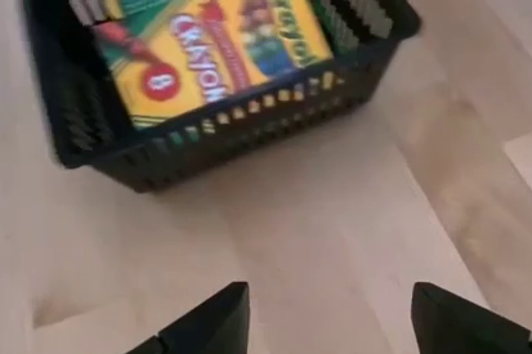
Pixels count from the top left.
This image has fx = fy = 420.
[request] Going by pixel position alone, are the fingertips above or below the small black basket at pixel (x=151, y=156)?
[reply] below
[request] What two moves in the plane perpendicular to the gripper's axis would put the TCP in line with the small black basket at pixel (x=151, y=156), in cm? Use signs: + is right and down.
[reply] [-7.1, -2.3]
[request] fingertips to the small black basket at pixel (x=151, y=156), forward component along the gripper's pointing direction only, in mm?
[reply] 75
